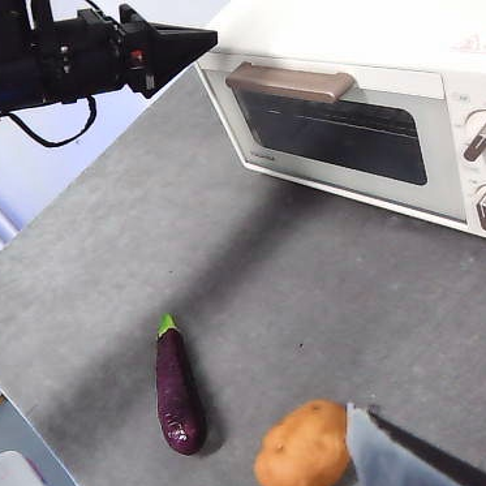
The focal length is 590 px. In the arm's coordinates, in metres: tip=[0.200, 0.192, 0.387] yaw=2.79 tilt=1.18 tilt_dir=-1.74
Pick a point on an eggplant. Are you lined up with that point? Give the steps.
Eggplant: pixel (177, 386)
Where the gripper would land if lowered straight down: below the picture
Gap right in the picture ≈ -0.118 m
Gap up in the picture ≈ 0.274 m
Picture right, in the arm's axes = (cos(yaw), sin(yaw)) = (cos(2.79), sin(2.79)) = (-0.939, 0.344)
Picture up, in the arm's axes = (-sin(yaw), cos(yaw)) = (-0.344, -0.939)
Move = gap right · picture right + gap up · picture up = -0.118 · (-0.939, 0.344) + 0.274 · (-0.344, -0.939) = (0.017, -0.298) m
New position = tip + move = (0.200, 0.192) + (0.017, -0.298) = (0.217, -0.106) m
Distance to move = √(0.017² + (-0.298)²) = 0.298 m
Lined up (within 0.02 m)? 0.298 ≥ 0.02, so no
